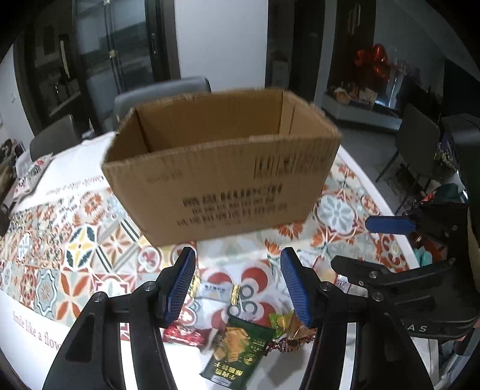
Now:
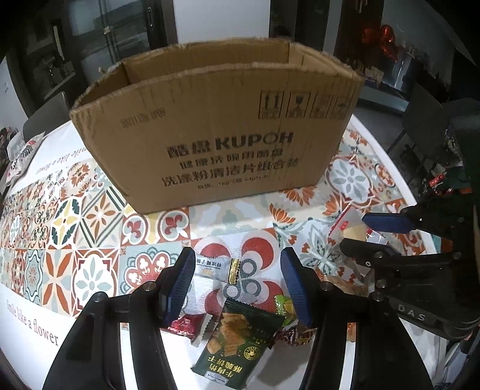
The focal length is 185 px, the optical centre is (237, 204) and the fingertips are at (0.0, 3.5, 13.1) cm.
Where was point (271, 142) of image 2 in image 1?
[264, 193]
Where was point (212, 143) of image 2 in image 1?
[218, 196]
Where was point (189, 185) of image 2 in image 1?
[198, 225]
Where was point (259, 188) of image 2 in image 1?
[255, 226]
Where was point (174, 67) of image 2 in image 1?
[182, 115]
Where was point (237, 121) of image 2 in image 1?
[237, 180]
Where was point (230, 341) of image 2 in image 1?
[233, 349]
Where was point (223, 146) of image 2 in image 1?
[226, 197]
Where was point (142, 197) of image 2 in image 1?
[159, 234]
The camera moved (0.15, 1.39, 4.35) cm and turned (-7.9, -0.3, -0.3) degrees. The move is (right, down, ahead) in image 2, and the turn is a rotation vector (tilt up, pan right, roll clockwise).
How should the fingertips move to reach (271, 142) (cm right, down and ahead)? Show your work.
Match in image 1: (264, 193)
Lens distortion: too large to triangulate
Estimated depth: about 14.6 cm
Right of the camera: about 2.8 cm
Down from the camera: about -5.2 cm
From the fingertips = (right, down, depth) - fingertips = (2.8, -5.2, 14.6) - (0.0, 3.5, 13.1) = (2.8, -8.7, 1.5) cm
Would closing now pinch that exact spot? no
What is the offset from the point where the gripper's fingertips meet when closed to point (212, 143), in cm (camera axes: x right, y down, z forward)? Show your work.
Match in image 1: (218, 196)
Lens distortion: too large to triangulate
Estimated depth: about 13.6 cm
Right of the camera: about -2.0 cm
Down from the camera: about -4.7 cm
From the fingertips = (right, down, depth) - fingertips = (-2.0, -4.7, 13.6) - (0.0, 3.5, 13.1) = (-2.0, -8.2, 0.5) cm
Would closing now pinch that exact spot? no
